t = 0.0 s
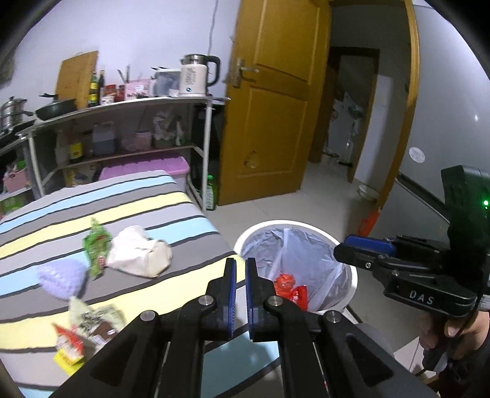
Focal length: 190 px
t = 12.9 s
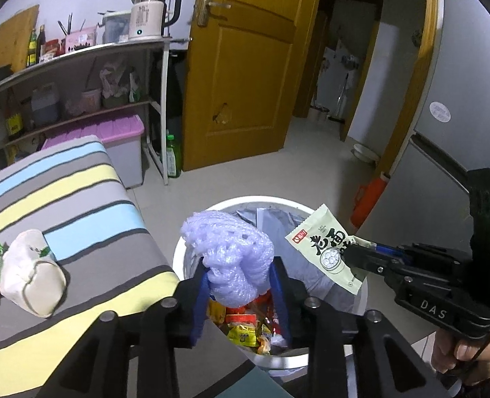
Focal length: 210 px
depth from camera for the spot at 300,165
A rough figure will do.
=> 59 inches
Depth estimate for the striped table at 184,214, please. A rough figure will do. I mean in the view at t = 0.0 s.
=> 13 inches
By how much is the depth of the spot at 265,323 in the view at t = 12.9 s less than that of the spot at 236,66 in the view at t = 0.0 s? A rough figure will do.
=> 20 inches
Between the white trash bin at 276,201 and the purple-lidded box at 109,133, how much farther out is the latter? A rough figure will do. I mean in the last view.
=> 17 inches
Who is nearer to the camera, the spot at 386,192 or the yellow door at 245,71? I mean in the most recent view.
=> The spot at 386,192
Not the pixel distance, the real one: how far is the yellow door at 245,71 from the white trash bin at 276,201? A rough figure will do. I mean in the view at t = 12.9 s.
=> 38 inches
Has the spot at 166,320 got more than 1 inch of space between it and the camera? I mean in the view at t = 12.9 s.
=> Yes
